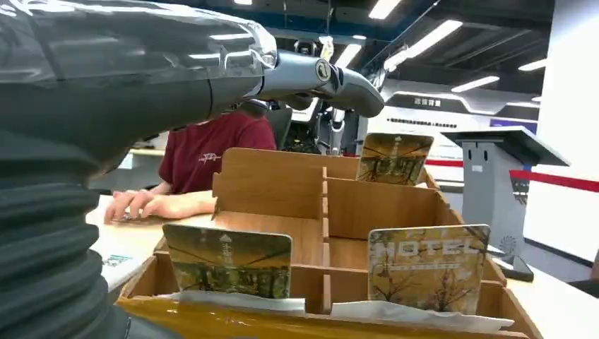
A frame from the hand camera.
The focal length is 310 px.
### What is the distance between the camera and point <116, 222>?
~0.48 m

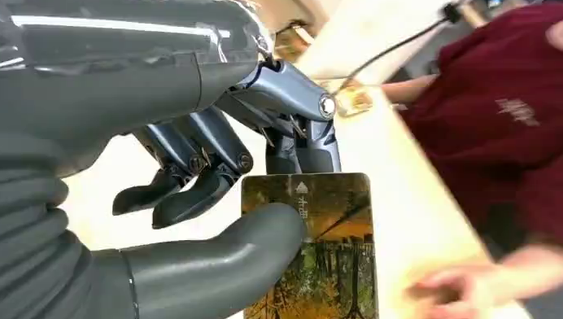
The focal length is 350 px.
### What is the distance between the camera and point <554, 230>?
~0.44 m

